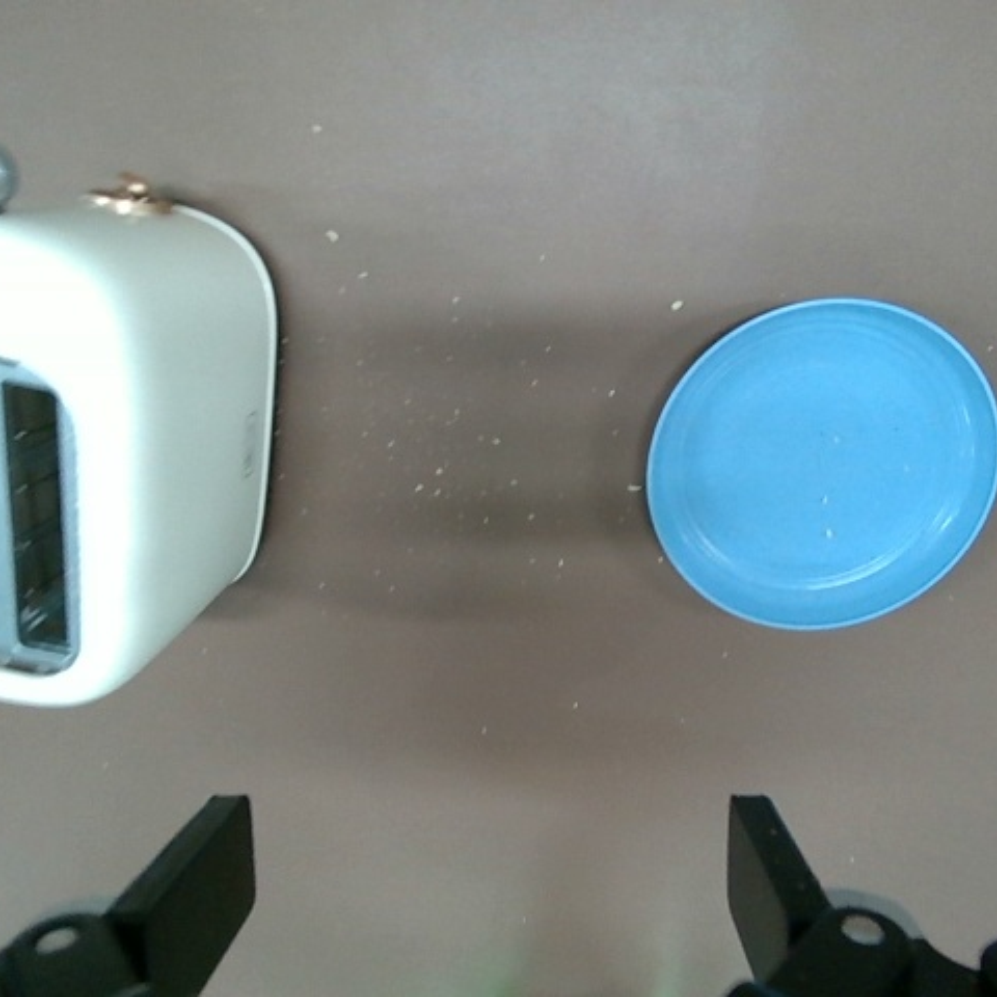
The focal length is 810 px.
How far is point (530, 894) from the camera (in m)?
0.618
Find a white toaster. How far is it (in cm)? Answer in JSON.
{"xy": [69, 445], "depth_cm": 33.0}
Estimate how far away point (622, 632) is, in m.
0.530
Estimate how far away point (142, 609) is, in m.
0.369
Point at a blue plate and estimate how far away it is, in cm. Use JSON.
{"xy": [829, 460], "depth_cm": 47.3}
